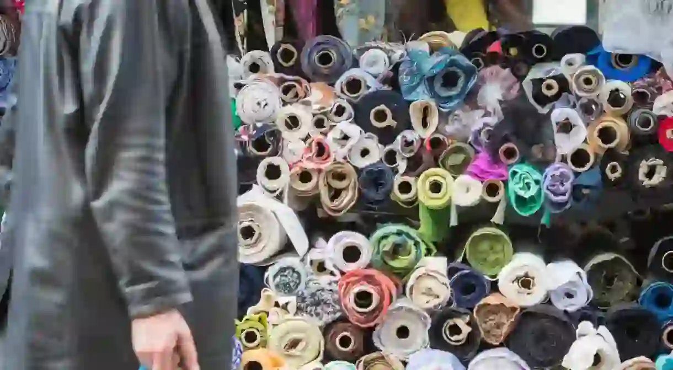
What distance is there between the purple fabric roll located at (557,187) and the white fabric roll located at (524,280)? Measure in meters. ~0.23m.
Planning a pinch grasp on the white fabric roll located at (524,280): how wide is it? Measure in meters. ~0.13m.
To pick up the purple fabric roll located at (557,187), how wide is it across? Measure in meters. ~0.07m.
From the camera, how far is the purple fabric roll located at (557,187)? Measure in meters. ~2.72m.
